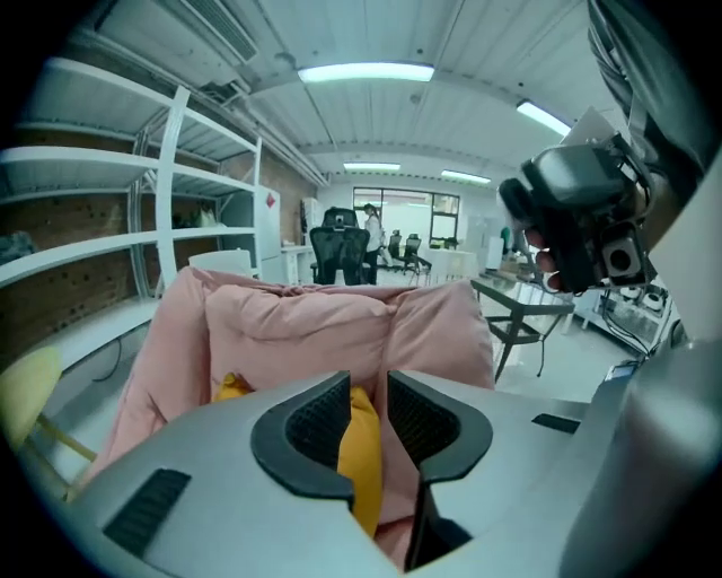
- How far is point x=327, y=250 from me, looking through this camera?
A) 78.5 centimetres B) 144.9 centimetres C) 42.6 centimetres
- B)
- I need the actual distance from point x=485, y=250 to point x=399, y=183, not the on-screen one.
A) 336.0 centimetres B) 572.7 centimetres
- A)
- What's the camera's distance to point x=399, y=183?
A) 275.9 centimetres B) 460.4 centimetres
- B)
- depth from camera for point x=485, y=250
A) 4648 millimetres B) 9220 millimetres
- A)
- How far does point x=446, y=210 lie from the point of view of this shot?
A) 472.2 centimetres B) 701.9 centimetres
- A)
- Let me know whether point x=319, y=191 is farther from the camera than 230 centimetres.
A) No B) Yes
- B)
